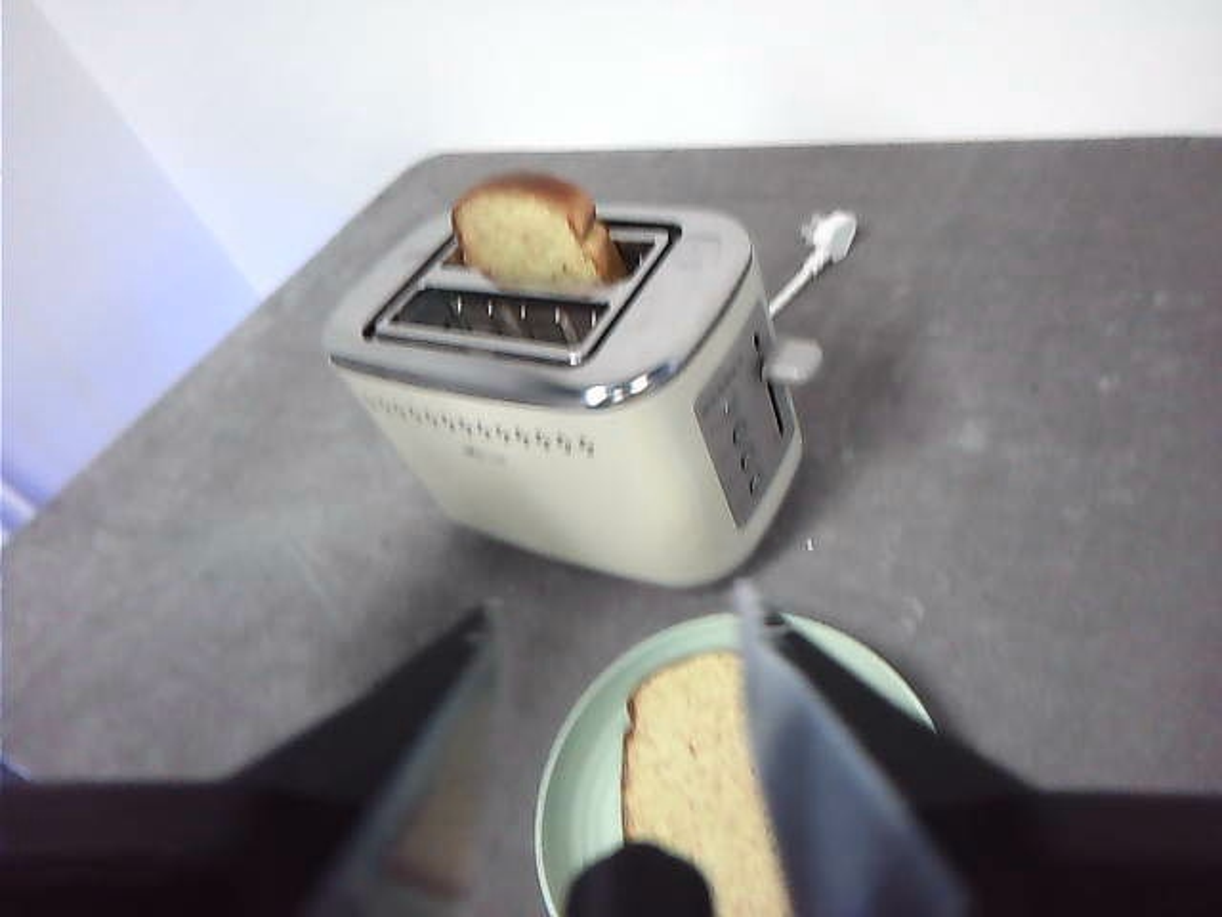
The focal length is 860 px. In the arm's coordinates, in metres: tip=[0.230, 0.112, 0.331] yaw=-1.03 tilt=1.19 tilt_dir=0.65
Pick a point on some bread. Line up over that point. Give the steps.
Bread: pixel (697, 784)
Going straight down, the gripper lands: below the image
Offset right in the image ≈ -0.044 m
Offset up in the image ≈ 0.127 m
Image right, in the arm's axes = (cos(yaw), sin(yaw)) = (cos(-1.03), sin(-1.03)) = (0.515, -0.857)
Image up, in the arm's axes = (-sin(yaw), cos(yaw)) = (0.857, 0.515)
Move = offset right × image right + offset up × image up = -0.044 × (0.515, -0.857) + 0.127 × (0.857, 0.515) = (0.086, 0.103) m
New position = tip + move = (0.230, 0.112) + (0.086, 0.103) = (0.316, 0.215) m
Length of the move = √(0.086² + 0.103²) = 0.134 m
Already lined up (within 0.02 m)? 0.134 ≥ 0.02, so no
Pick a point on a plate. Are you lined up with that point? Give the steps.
Plate: pixel (575, 767)
Going straight down, the gripper lands: below the image
Offset right in the image ≈ -0.113 m
Offset up in the image ≈ 0.153 m
Image right, in the arm's axes = (cos(yaw), sin(yaw)) = (cos(-1.03), sin(-1.03)) = (0.515, -0.857)
Image up, in the arm's axes = (-sin(yaw), cos(yaw)) = (0.857, 0.515)
Move = offset right × image right + offset up × image up = -0.113 × (0.515, -0.857) + 0.153 × (0.857, 0.515) = (0.073, 0.176) m
New position = tip + move = (0.230, 0.112) + (0.073, 0.176) = (0.303, 0.288) m
Length of the move = √(0.073² + 0.176²) = 0.191 m
Lined up (within 0.02 m)? 0.191 ≥ 0.02, so no
